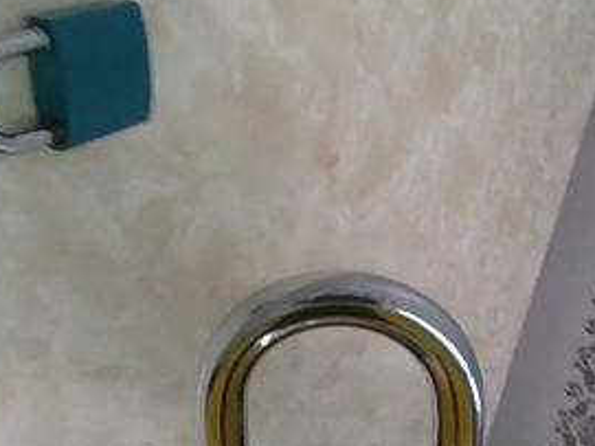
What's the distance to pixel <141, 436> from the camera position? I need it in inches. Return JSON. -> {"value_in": 12.7}
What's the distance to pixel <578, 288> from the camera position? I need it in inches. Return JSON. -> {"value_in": 30.5}
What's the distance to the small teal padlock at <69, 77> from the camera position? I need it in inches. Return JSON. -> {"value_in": 9.5}
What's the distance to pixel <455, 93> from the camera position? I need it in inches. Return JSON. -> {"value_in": 19.8}
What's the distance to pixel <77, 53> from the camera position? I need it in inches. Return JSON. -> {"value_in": 9.6}
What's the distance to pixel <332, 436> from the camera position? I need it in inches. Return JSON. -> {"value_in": 18.0}
